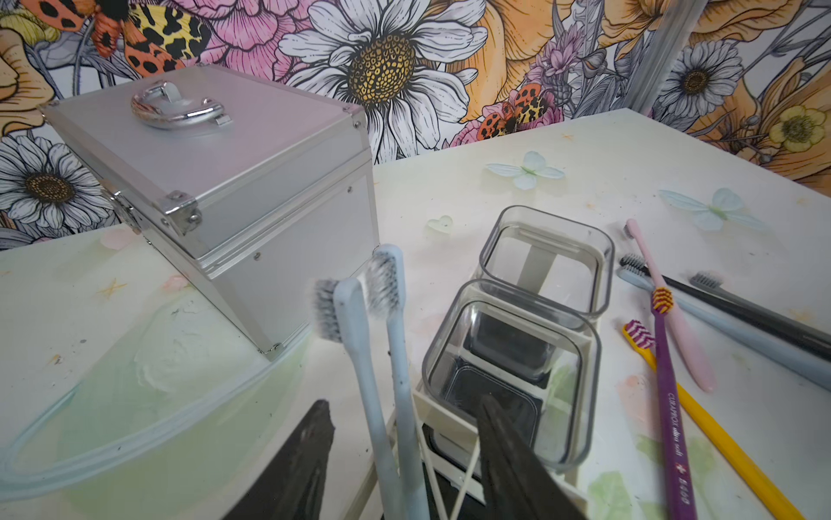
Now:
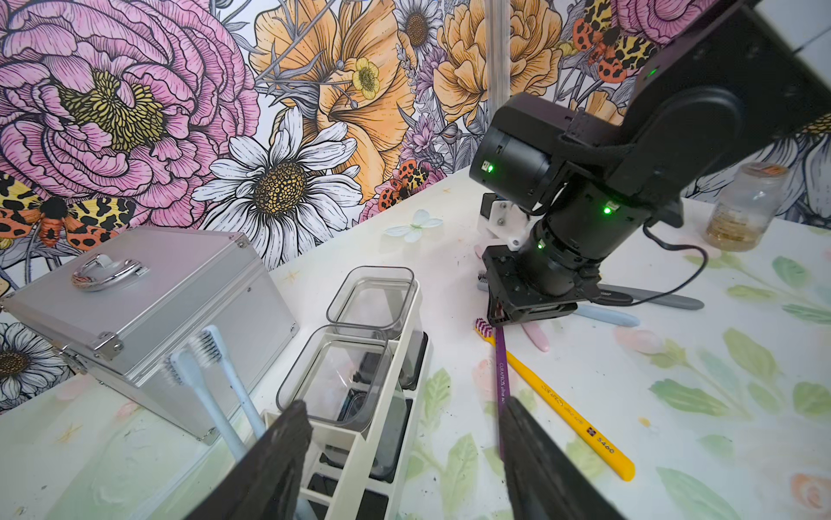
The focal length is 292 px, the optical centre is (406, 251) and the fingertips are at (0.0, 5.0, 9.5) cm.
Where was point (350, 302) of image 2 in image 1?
[494, 251]
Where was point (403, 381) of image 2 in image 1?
[533, 374]
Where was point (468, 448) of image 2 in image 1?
[616, 491]
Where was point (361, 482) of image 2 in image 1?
out of view
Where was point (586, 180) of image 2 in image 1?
out of view
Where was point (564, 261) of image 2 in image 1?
out of view
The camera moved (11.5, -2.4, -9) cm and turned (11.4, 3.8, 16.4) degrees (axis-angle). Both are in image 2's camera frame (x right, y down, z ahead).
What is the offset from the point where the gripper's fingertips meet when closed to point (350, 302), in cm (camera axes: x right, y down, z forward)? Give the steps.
Same point in image 1: (494, 251)
Lens distortion: small
Without the rotation = (494, 251) rotated by (-11.4, -3.8, -16.4) degrees = (479, 286)
Shift in x = 479 - 350 = 129 px
Pixels from centre = 479 - 406 = 73 px
Depth = (focal length * move right - pixels from centre * move ahead) / shift = (292 * 11.5 - 73 * (-9)) / 129 = (3358 - (-657)) / 129 = 4015 / 129 = 31.1 cm
Right of the camera: about -6.0 cm
Down from the camera: about 5.1 cm
Offset = (right, down, depth) - fingertips = (-6.0, 5.1, 31.1) - (0.0, 5.0, 9.5) = (-6.0, 0.1, 21.6) cm
Between the fingers? no
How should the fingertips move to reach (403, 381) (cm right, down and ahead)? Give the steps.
Same point in image 1: (533, 374)
Lens distortion: small
Without the rotation = (533, 374) rotated by (-11.4, -3.8, -16.4) degrees = (561, 400)
Shift in x = 561 - 403 = 158 px
Pixels from centre = 561 - 406 = 155 px
Depth = (focal length * move right - pixels from centre * move ahead) / shift = (292 * 11.5 - 155 * (-9)) / 158 = (3358 - (-1395)) / 158 = 4753 / 158 = 30.1 cm
Right of the camera: about -0.4 cm
Down from the camera: about 12.5 cm
Offset = (right, down, depth) - fingertips = (-0.4, 12.5, 30.1) - (0.0, 5.0, 9.5) = (-0.4, 7.5, 20.6) cm
Between the fingers? no
